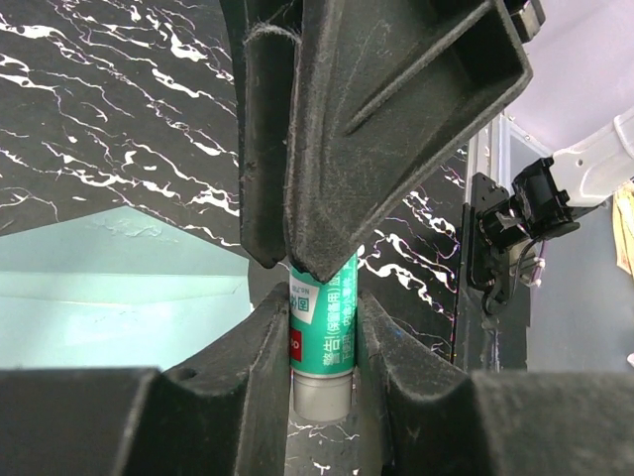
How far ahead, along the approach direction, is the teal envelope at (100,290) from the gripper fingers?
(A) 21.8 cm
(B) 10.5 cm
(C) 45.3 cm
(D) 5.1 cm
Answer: B
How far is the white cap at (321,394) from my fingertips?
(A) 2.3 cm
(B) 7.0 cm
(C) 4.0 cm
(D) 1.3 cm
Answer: C
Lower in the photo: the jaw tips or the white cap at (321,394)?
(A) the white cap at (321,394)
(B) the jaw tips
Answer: A
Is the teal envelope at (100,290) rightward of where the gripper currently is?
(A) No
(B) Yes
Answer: A
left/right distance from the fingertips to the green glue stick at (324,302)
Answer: 0.1 cm to the right
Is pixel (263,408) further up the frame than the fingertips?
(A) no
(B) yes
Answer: A
